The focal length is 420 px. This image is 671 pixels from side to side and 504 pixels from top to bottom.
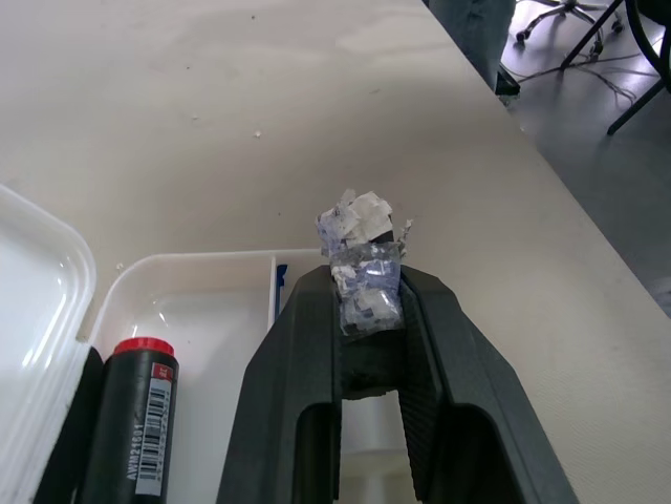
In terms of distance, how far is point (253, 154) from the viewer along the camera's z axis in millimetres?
185

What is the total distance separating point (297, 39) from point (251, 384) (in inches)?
10.28

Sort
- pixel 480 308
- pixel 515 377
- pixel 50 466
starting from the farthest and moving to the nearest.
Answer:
pixel 480 308 → pixel 50 466 → pixel 515 377

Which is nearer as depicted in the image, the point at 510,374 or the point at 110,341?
the point at 510,374

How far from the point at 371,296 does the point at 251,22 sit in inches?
10.93

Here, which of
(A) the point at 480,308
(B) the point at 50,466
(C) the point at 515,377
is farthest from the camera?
(A) the point at 480,308

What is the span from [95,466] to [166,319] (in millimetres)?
45

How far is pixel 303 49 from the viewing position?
0.260 m

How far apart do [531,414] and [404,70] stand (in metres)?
0.222

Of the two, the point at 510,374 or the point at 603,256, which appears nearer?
the point at 510,374

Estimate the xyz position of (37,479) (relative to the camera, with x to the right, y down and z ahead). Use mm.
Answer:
(-68, 52, 94)

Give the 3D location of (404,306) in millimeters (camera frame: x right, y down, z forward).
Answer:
(14, 10, 80)

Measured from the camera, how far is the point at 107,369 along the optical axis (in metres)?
0.107

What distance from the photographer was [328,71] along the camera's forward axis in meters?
0.240

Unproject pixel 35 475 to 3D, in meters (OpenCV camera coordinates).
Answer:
(-0.069, 0.051, 0.094)

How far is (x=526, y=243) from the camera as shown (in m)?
0.151

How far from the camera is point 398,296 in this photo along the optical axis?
3.27 inches

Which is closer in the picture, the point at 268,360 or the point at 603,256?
the point at 268,360

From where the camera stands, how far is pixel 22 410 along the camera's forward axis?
0.340ft

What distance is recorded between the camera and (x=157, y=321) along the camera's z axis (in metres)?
0.127

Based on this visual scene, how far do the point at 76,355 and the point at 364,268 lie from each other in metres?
0.085

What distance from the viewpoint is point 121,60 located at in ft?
0.825

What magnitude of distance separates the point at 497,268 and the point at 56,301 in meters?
0.143
